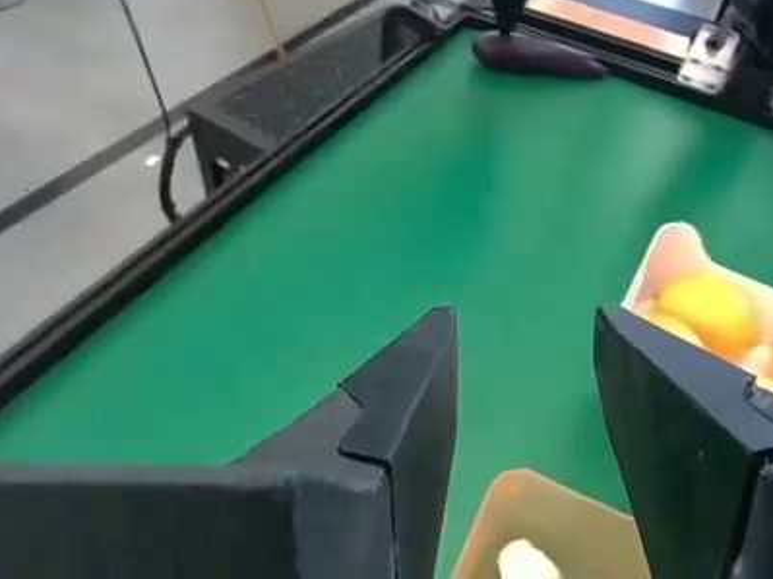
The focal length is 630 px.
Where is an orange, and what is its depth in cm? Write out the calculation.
Pixel: (706, 301)
Endpoints: (675, 280), (756, 341)
Apparent size = √((756 - 675)² + (341 - 280)²) = 101 px
Physical size ≈ 7.0 cm
Distance = focal length × physical size / apparent size = 630 × 7.0 / 101 = 43.7 cm
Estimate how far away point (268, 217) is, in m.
0.536
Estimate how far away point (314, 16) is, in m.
2.699
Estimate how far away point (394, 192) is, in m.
0.576
